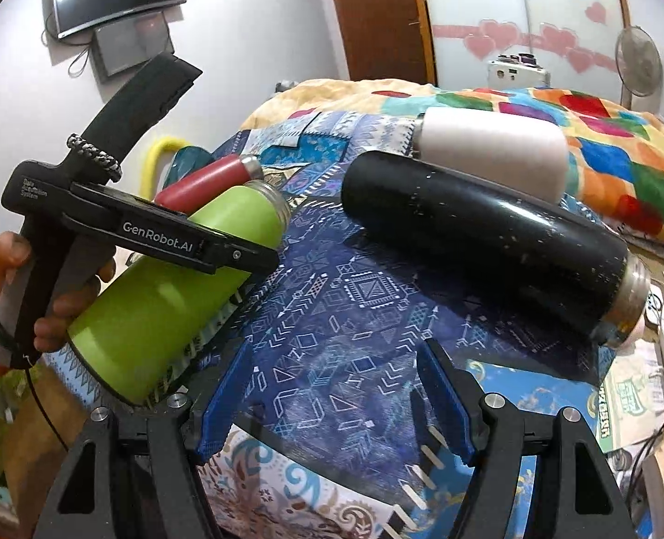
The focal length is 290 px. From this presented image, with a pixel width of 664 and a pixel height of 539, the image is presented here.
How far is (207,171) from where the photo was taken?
283 millimetres

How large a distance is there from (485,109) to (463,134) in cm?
50.4

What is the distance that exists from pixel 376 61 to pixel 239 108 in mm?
1557

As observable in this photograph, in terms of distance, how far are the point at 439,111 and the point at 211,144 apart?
1534mm

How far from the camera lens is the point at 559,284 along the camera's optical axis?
0.344ft

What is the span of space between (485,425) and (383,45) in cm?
292.7

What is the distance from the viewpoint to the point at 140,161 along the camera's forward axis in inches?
41.66

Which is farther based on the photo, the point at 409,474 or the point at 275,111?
the point at 275,111

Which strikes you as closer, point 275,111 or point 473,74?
point 275,111

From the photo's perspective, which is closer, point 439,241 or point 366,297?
point 439,241

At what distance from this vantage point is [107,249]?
12.5 centimetres

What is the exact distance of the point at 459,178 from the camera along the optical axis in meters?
0.151

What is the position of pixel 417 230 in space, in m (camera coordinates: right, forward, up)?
(0.050, 0.163, 0.023)

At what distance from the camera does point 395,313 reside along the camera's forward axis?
16.6cm

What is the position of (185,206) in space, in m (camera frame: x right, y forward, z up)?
(-0.152, 0.264, 0.065)

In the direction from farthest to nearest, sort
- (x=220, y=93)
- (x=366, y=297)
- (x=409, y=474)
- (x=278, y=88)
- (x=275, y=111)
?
(x=278, y=88) → (x=220, y=93) → (x=275, y=111) → (x=366, y=297) → (x=409, y=474)

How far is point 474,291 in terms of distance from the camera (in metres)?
0.165

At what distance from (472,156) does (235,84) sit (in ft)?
5.752

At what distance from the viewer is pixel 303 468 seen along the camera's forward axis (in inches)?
4.14

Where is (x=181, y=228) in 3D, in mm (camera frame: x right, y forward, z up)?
(-69, 117, 19)

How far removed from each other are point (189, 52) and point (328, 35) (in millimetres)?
1654

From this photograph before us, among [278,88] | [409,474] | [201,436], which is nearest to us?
[201,436]

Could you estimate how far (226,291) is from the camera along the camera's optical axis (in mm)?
167
